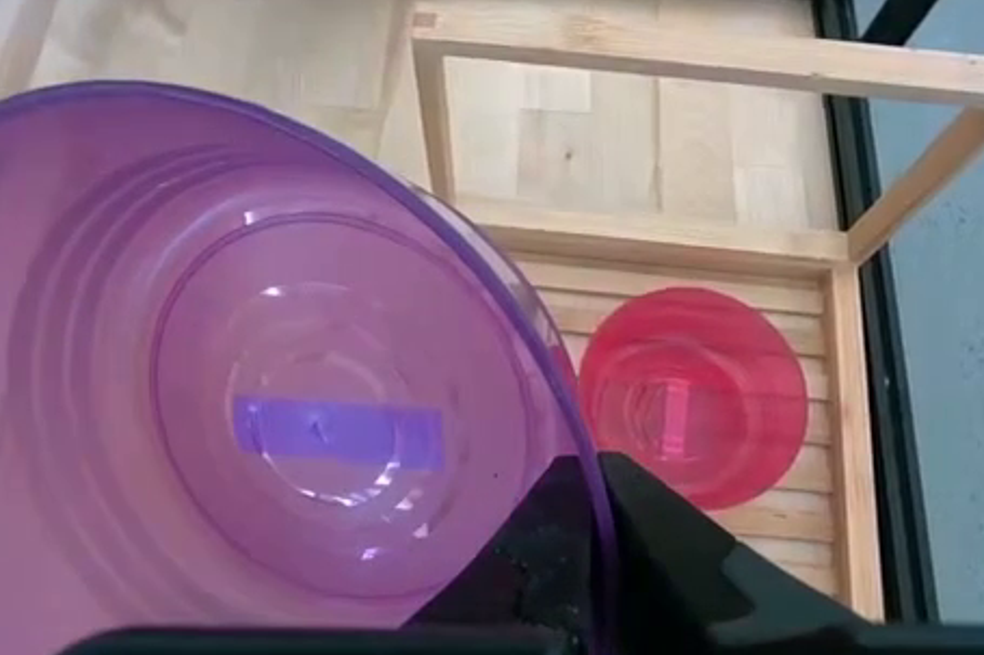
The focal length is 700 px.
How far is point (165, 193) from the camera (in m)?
0.117
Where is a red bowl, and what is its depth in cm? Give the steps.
Position in the image: (695, 394)
Endpoints: (595, 329), (799, 451)
Apparent span = sqrt((799 - 595)^2 + (451 - 329)^2) = 238 px
True span: about 12.9 cm
Distance = focal length * true span / apparent span = 700 * 12.9 / 238 = 37.9 cm
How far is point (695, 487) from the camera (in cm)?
38.3
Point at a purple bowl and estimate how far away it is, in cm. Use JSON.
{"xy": [189, 381], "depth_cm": 13.8}
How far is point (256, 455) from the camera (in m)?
0.140
